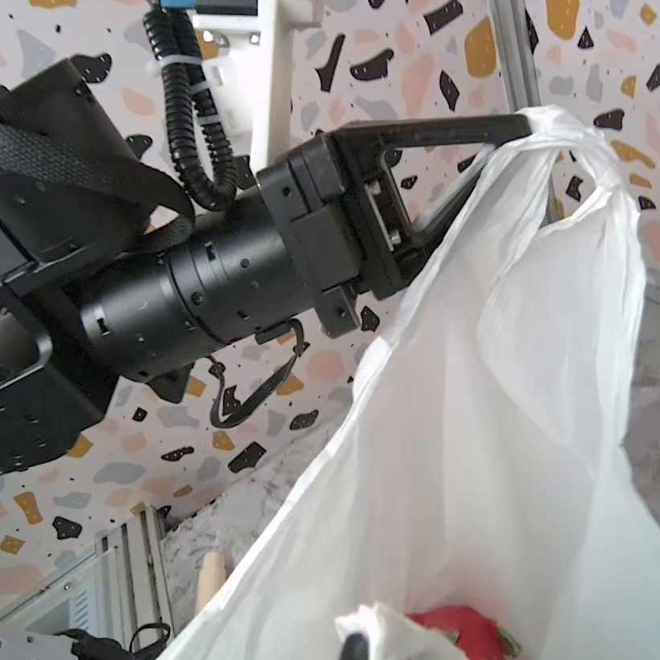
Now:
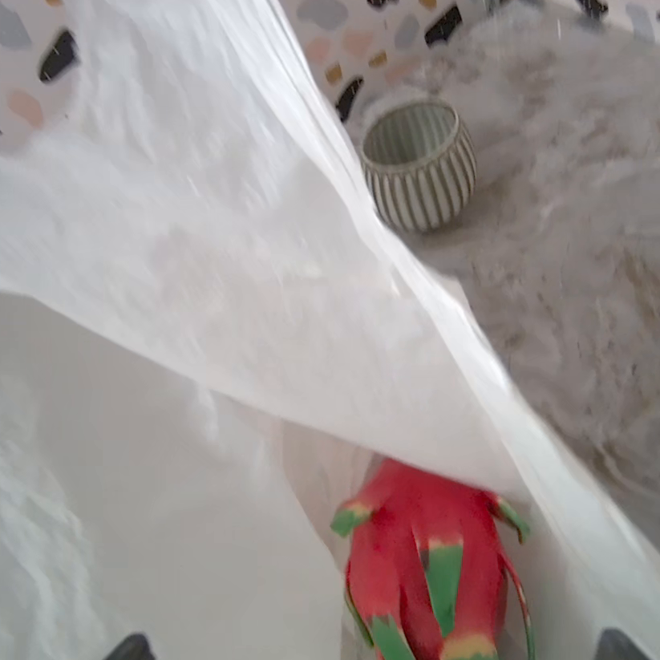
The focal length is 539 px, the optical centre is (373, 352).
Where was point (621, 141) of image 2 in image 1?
[650, 372]
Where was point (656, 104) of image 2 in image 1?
out of view
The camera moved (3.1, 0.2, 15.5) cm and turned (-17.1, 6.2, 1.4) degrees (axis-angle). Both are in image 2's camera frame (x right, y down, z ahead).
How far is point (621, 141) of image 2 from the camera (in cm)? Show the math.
In image 1: (650, 372)
Lens distortion: small, but non-square pixels can throw off triangulation
Depth by eye ≈ 48.7 cm
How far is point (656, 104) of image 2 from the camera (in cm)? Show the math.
In image 1: out of view, so can't triangulate
Depth by eye ≈ 49.6 cm
